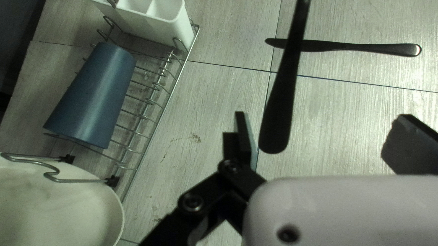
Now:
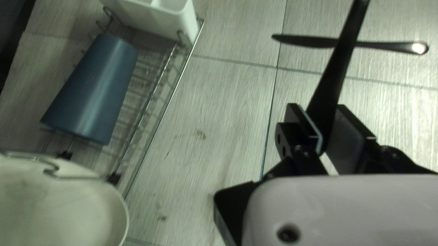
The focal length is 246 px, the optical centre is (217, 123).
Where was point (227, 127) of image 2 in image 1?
[222, 130]
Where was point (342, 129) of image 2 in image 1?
on the gripper
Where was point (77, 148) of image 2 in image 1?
[80, 151]
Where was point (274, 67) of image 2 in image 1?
[268, 71]
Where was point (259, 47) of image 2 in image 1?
[253, 52]
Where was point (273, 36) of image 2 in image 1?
[267, 40]
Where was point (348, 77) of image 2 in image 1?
[339, 80]
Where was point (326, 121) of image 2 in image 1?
moved
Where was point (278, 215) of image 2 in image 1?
on the gripper
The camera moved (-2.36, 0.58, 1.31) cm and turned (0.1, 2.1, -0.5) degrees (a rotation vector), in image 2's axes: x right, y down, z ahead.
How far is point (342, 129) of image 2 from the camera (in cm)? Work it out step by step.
Match in image 1: it moves with the camera, so can't triangulate
Depth by eye ≈ 13.7 cm
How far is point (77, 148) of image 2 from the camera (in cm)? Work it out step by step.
Match in image 1: (80, 151)
Lens distortion: small
With the camera's turn undone = (80, 151) rotated by (-0.1, -2.1, 0.5) degrees = (68, 151)
Shift in x = 68 - 77 = -9 px, too small to triangulate
Depth by eye ≈ 40.0 cm
